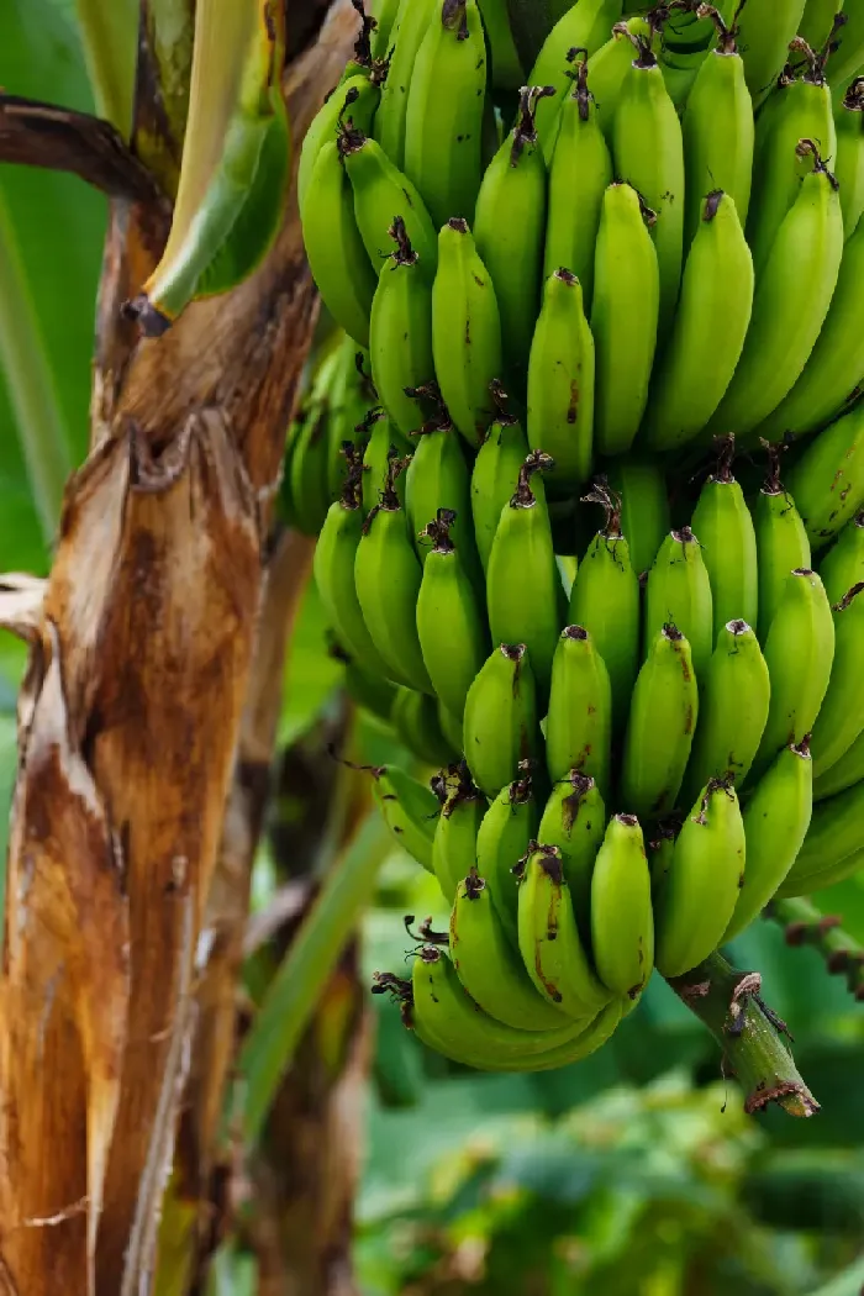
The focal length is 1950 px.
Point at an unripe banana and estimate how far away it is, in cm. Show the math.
Pixel: (654, 166)
Endpoints: (636, 36), (668, 327)
Span in the image = sqrt((668 - 636)^2 + (327 - 36)^2) = 293 px
Actual span ≈ 13.6 cm
Depth = focal length * actual span / span in the image = 1950 * 13.6 / 293 = 90.5 cm
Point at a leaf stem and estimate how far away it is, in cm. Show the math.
Pixel: (309, 970)
Endpoints: (246, 1137), (378, 815)
Span in the image = sqrt((378 - 246)^2 + (1137 - 815)^2) = 348 px
Actual span ≈ 27.7 cm
Depth = focal length * actual span / span in the image = 1950 * 27.7 / 348 = 155.2 cm
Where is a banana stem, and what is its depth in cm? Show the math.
Pixel: (747, 1036)
Endpoints: (700, 964), (800, 1116)
Span in the image = sqrt((800 - 700)^2 + (1116 - 964)^2) = 182 px
Actual span ≈ 8.3 cm
Depth = focal length * actual span / span in the image = 1950 * 8.3 / 182 = 88.9 cm
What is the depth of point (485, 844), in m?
0.910
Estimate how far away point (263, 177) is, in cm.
105.5
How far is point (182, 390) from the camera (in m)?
1.155
